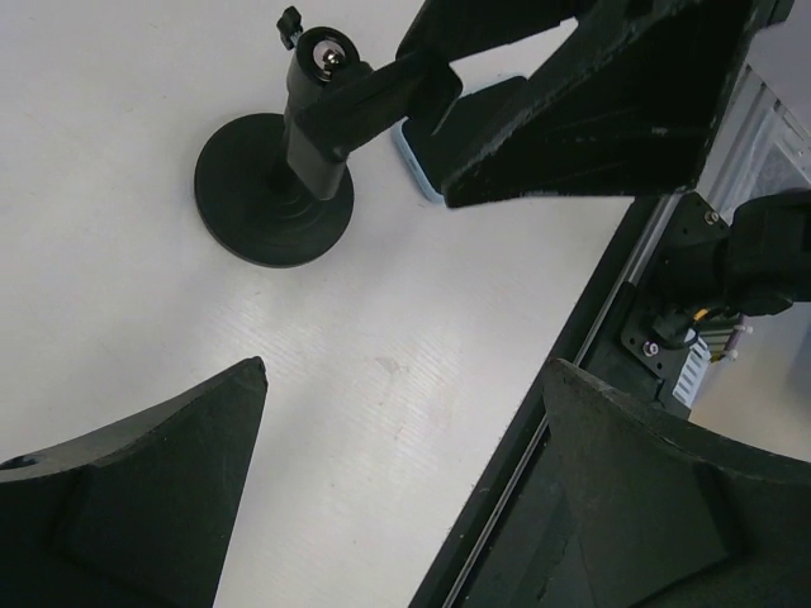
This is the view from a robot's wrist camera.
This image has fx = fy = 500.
- Left/right offset of the phone at (428, 155) with respect to the end effector (millimeters)? Positive means right.
= 18
